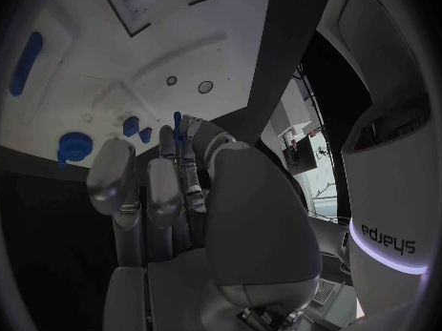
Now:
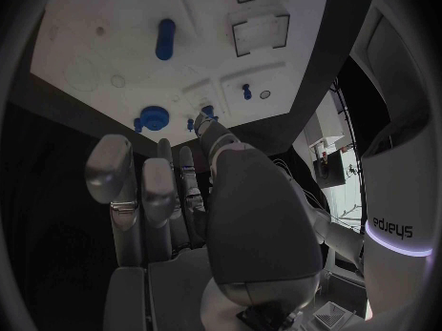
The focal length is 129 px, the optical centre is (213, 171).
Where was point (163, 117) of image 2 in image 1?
[84, 144]
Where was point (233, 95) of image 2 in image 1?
[157, 96]
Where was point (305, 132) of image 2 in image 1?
[272, 122]
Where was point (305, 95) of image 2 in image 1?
[265, 81]
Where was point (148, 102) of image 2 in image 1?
[62, 130]
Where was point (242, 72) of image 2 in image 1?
[159, 61]
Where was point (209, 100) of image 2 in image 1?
[127, 110]
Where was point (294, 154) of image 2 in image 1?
[263, 146]
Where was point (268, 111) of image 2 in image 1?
[218, 107]
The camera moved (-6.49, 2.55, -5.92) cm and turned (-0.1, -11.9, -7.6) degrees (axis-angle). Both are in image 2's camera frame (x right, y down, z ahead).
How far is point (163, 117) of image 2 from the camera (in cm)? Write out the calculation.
Same point in image 1: (84, 144)
Lens distortion: too large to triangulate
Estimated depth: about 23.1 cm
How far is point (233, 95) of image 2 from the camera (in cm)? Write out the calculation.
Same point in image 1: (157, 96)
Lens distortion: too large to triangulate
Estimated depth: about 22.2 cm
